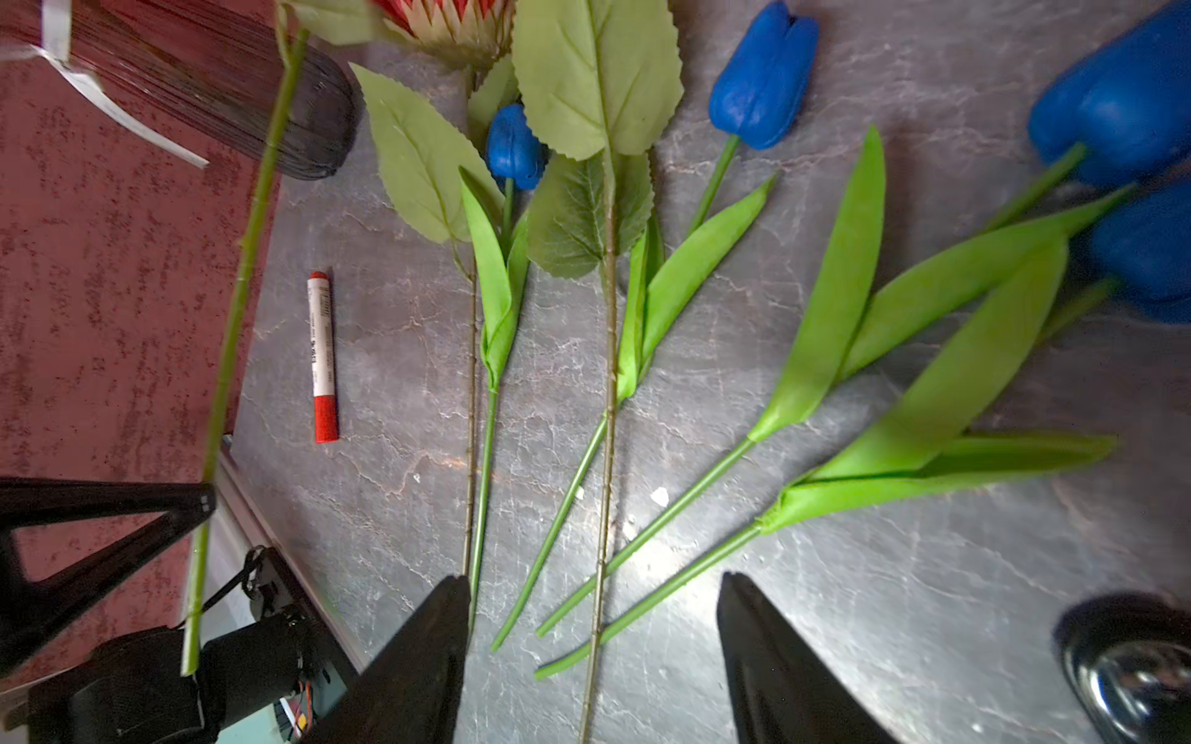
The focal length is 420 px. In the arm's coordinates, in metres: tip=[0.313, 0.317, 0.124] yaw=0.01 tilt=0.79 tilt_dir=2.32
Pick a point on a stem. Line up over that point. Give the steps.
Stem: pixel (746, 445)
Where the gripper would land: (729, 505)
Error right in the picture ≈ 0.010 m
Error up in the picture ≈ 0.027 m
Picture right, in the arm's axes = (cos(yaw), sin(yaw)) = (cos(0.01), sin(0.01)) = (1.000, 0.010)
Picture up, in the arm's axes = (-sin(yaw), cos(yaw)) = (-0.010, 1.000)
Move = error right × picture right + error up × picture up = 0.010 × (1.000, 0.010) + 0.027 × (-0.010, 1.000) = (0.010, 0.027) m
Target = tip + move = (0.313, 0.317) + (0.010, 0.027) = (0.323, 0.344) m
Length of the move = √(0.010² + 0.027²) = 0.029 m
Lined up already (within 0.02 m)? 0.029 ≥ 0.02, so no
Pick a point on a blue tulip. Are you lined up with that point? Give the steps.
Blue tulip: pixel (515, 148)
Where the gripper would land: (729, 505)
Error right in the picture ≈ -0.105 m
Error up in the picture ≈ 0.175 m
Picture right, in the arm's axes = (cos(yaw), sin(yaw)) = (cos(0.01), sin(0.01)) = (1.000, 0.010)
Picture up, in the arm's axes = (-sin(yaw), cos(yaw)) = (-0.010, 1.000)
Move = error right × picture right + error up × picture up = -0.105 × (1.000, 0.010) + 0.175 × (-0.010, 1.000) = (-0.107, 0.174) m
Target = tip + move = (0.313, 0.317) + (-0.107, 0.174) = (0.206, 0.491) m
Length of the move = √((-0.107)² + 0.174²) = 0.204 m
Lined up (within 0.02 m)? 0.204 ≥ 0.02, so no
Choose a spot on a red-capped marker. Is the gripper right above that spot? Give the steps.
Red-capped marker: pixel (320, 283)
Where the gripper would land: (729, 505)
Error right in the picture ≈ -0.353 m
Error up in the picture ≈ 0.141 m
Picture right, in the arm's axes = (cos(yaw), sin(yaw)) = (cos(0.01), sin(0.01)) = (1.000, 0.010)
Picture up, in the arm's axes = (-sin(yaw), cos(yaw)) = (-0.010, 1.000)
Move = error right × picture right + error up × picture up = -0.353 × (1.000, 0.010) + 0.141 × (-0.010, 1.000) = (-0.354, 0.137) m
Target = tip + move = (0.313, 0.317) + (-0.354, 0.137) = (-0.041, 0.454) m
Length of the move = √((-0.354)² + 0.137²) = 0.380 m
Lined up (within 0.02 m)? 0.380 ≥ 0.02, so no
